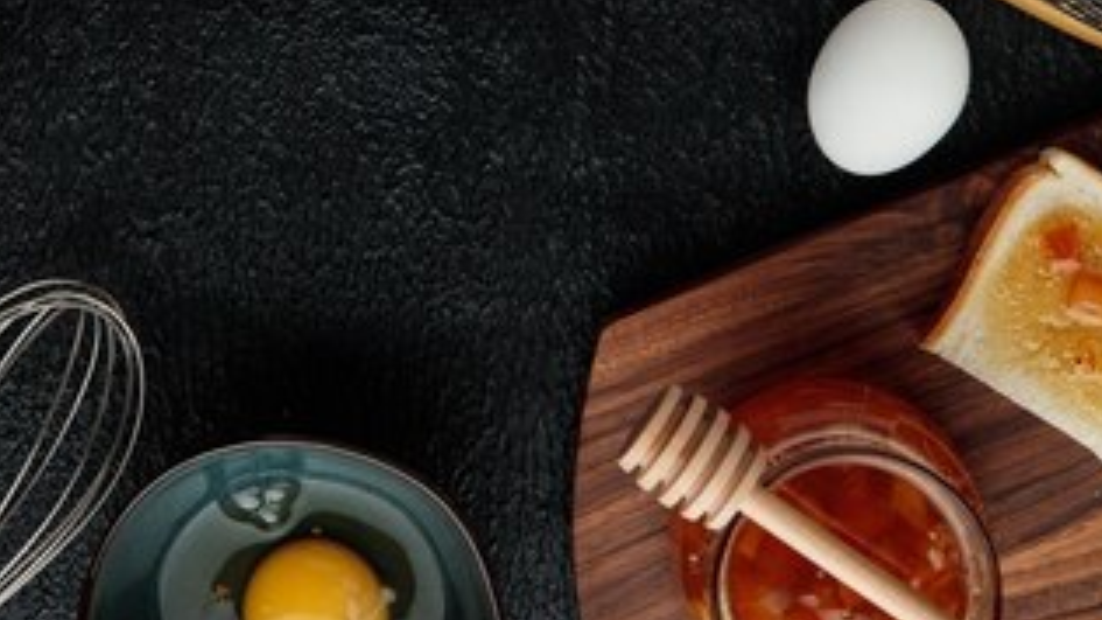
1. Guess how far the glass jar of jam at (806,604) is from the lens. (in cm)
The depth is 93 cm.
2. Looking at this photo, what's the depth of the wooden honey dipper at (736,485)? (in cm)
Roughly 90 cm.
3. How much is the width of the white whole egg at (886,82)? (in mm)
Around 44 mm across.
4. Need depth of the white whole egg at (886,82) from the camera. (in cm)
Approximately 94 cm.
